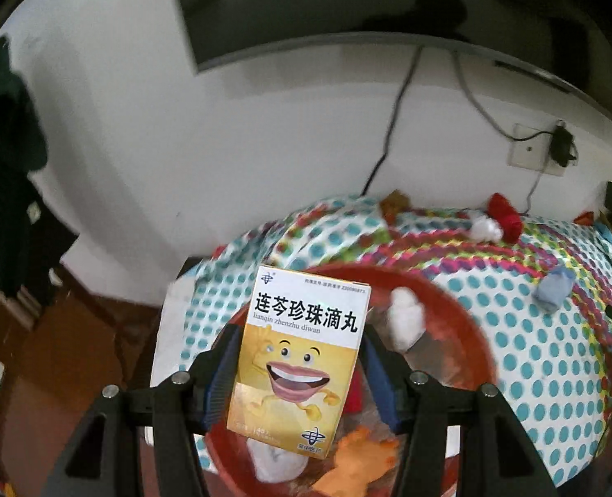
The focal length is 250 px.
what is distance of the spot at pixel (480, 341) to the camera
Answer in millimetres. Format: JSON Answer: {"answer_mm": 222}
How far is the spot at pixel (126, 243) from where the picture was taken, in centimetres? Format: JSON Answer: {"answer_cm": 70.7}
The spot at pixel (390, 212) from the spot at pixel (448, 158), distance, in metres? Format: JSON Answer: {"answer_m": 0.153}
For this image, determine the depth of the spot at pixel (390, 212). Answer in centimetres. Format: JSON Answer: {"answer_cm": 43.2}
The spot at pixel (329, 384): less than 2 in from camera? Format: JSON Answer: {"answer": false}
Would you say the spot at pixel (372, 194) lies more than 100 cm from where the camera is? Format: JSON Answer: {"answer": false}
